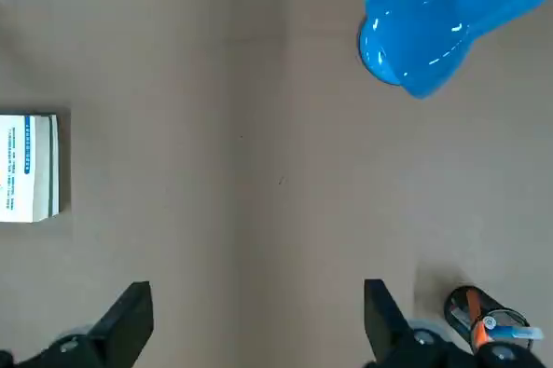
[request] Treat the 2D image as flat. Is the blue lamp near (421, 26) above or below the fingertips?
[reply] The blue lamp near (421, 26) appears above the fingertips in the 2D image.
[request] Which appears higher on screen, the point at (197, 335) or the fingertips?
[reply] In the image, the fingertips appear higher than the point at (197, 335).
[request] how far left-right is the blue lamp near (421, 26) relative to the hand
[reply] For the blue lamp near (421, 26): 121 millimetres to the right.
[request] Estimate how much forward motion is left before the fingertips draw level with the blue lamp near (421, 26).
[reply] Close to 150 millimetres.
